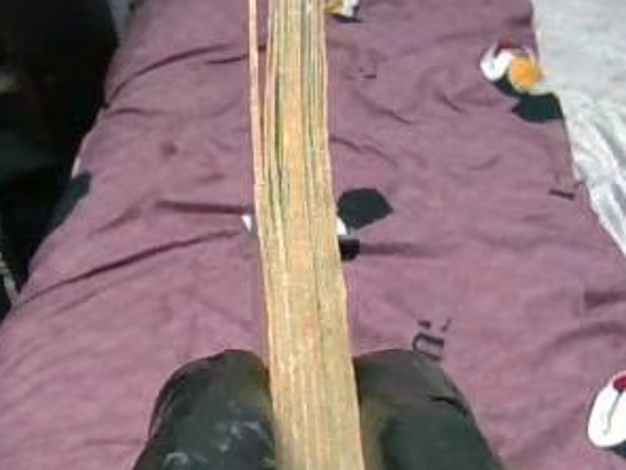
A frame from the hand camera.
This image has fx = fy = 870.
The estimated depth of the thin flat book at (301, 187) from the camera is 10.5 cm.
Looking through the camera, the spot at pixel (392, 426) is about 7.3 cm away.
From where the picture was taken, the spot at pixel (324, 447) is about 7.8 cm away.
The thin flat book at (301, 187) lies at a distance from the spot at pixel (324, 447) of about 3.7 cm.
